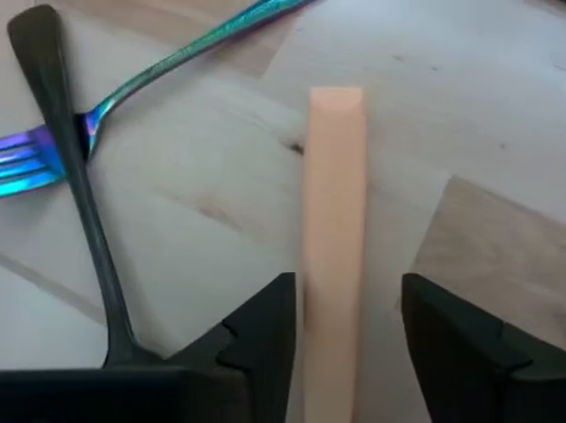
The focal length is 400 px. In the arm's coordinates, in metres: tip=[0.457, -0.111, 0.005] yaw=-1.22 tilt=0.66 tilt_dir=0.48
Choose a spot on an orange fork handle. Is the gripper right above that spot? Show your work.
Orange fork handle: at (334, 208)
Going straight down, the gripper lands at: (349, 292)
Offset right in the image ≈ -0.004 m
Offset up in the image ≈ 0.025 m
Image right, in the arm's axes = (cos(yaw), sin(yaw)) = (cos(-1.22), sin(-1.22)) = (0.344, -0.939)
Image up, in the arm's axes = (-sin(yaw), cos(yaw)) = (0.939, 0.344)
Move = offset right × image right + offset up × image up = -0.004 × (0.344, -0.939) + 0.025 × (0.939, 0.344) = (0.022, 0.012) m
Target = tip + move = (0.457, -0.111) + (0.022, 0.012) = (0.479, -0.099) m
Distance to move = √(0.022² + 0.012²) = 0.025 m
Lined up (within 0.02 m)? 0.025 ≥ 0.02, so no
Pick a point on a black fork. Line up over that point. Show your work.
Black fork: at (79, 208)
Going straight down, the gripper lands at: (349, 292)
Offset right in the image ≈ -0.086 m
Offset up in the image ≈ 0.027 m
Image right, in the arm's axes = (cos(yaw), sin(yaw)) = (cos(-1.22), sin(-1.22)) = (0.344, -0.939)
Image up, in the arm's axes = (-sin(yaw), cos(yaw)) = (0.939, 0.344)
Move = offset right × image right + offset up × image up = -0.086 × (0.344, -0.939) + 0.027 × (0.939, 0.344) = (-0.004, 0.090) m
Target = tip + move = (0.457, -0.111) + (-0.004, 0.090) = (0.453, -0.021) m
Distance to move = √((-0.004)² + 0.090²) = 0.090 m
Lined up before the move (within 0.02 m)? 0.090 ≥ 0.02, so no
